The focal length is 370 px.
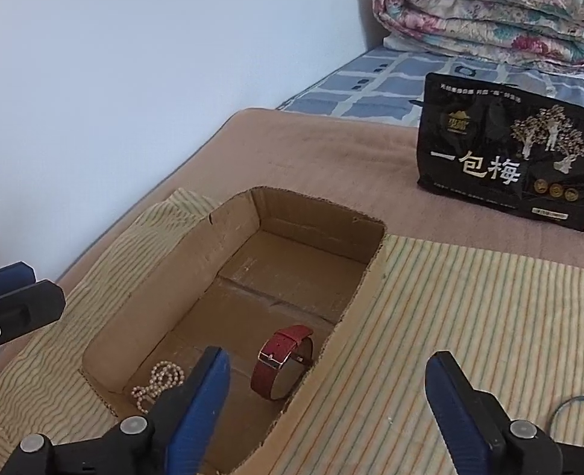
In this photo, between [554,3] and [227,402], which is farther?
[554,3]

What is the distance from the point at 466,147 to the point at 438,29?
782 millimetres

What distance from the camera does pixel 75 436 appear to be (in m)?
0.272

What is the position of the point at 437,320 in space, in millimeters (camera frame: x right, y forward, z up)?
(128, 305, -74)

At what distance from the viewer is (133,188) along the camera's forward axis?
0.552 metres

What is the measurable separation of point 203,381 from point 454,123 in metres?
0.404

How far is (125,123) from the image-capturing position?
19.89 inches

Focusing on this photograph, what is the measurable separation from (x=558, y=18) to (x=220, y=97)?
3.092 ft

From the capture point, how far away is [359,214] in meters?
0.335

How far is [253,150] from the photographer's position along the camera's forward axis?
1.968 feet

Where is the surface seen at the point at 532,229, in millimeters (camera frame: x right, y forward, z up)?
(281, 370, 13)

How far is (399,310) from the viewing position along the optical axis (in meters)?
0.323

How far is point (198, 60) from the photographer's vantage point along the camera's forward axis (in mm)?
584

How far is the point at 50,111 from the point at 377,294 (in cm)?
46.3

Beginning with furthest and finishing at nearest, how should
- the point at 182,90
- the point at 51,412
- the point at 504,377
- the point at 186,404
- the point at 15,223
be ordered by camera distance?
the point at 182,90
the point at 15,223
the point at 51,412
the point at 504,377
the point at 186,404

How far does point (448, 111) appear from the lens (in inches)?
15.31

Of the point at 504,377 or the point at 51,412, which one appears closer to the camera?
the point at 504,377

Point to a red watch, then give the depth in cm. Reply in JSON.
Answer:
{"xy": [283, 360], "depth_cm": 24.3}
